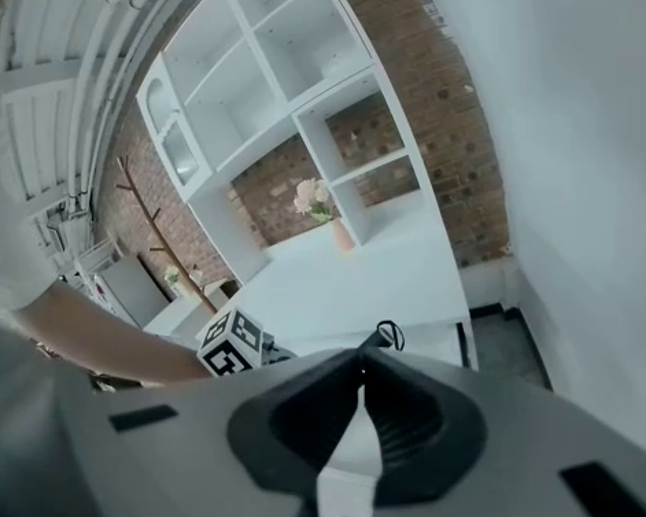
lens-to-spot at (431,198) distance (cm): 53
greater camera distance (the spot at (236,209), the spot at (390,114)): spot at (236,209)
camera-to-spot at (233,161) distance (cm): 76
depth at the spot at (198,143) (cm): 72
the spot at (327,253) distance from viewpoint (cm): 87
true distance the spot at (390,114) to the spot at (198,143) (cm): 77
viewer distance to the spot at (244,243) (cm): 115
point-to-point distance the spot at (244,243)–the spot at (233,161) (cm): 50
